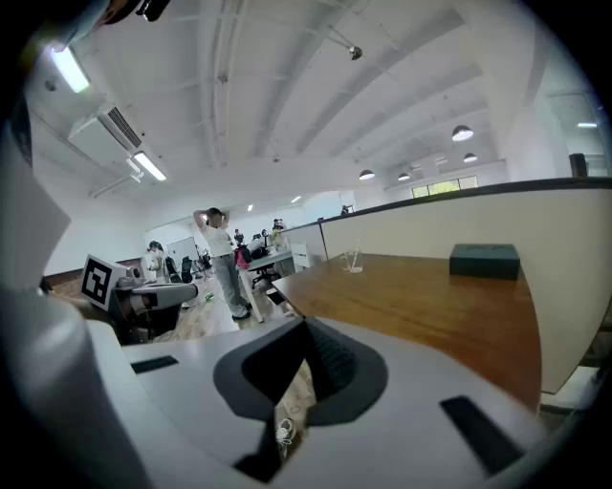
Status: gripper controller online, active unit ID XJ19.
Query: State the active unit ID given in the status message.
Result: The active unit ID is XJ19.
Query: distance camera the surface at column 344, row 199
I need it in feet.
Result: 19.9 feet or so.
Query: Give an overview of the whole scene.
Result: A wide, fisheye view shows a bright indoor workspace with a white ceiling, lights and low partitions. A gripper fills the foreground beside a wooden tabletop with a dark box on it. A person stands with raised arms in the middle distance, with desks and chairs further back.
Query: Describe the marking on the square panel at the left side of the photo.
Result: A black-and-white square fiducial-style marker
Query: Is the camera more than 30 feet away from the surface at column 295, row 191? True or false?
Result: false
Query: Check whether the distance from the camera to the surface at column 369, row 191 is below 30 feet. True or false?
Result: true
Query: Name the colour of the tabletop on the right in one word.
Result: Brown
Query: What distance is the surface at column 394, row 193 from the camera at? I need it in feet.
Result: About 18.8 feet from the camera.
